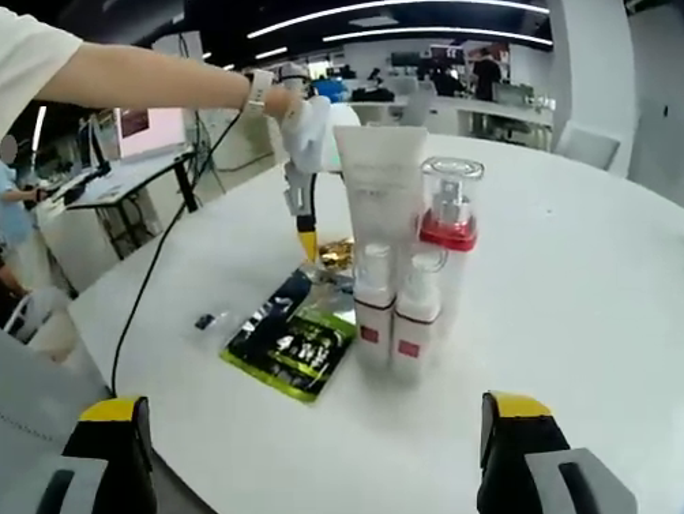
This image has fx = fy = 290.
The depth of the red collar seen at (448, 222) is 17.1 centimetres.
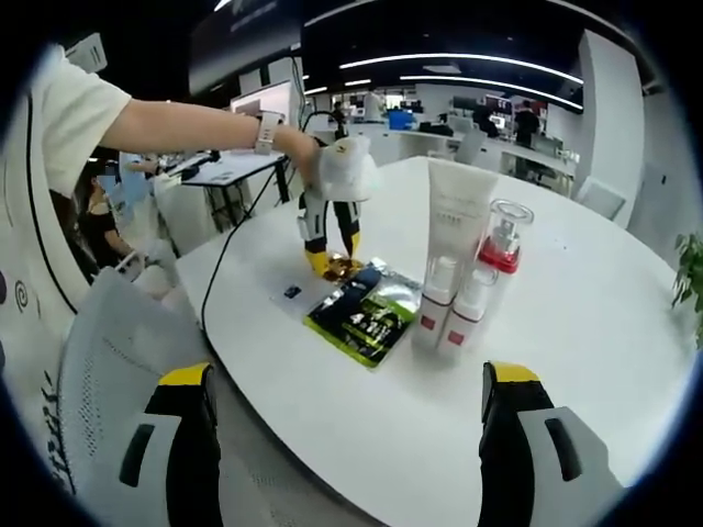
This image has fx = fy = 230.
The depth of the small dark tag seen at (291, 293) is 33.6 centimetres.
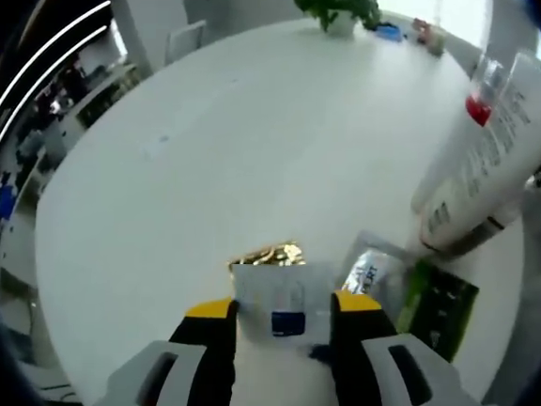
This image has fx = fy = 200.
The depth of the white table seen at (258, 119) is 27.4 centimetres.
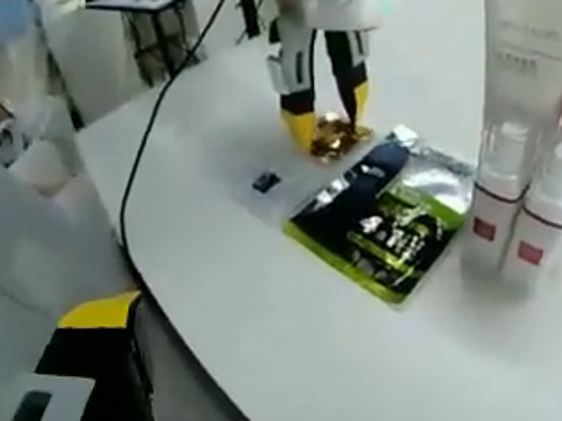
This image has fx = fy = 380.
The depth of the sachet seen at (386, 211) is 29.3 centimetres.
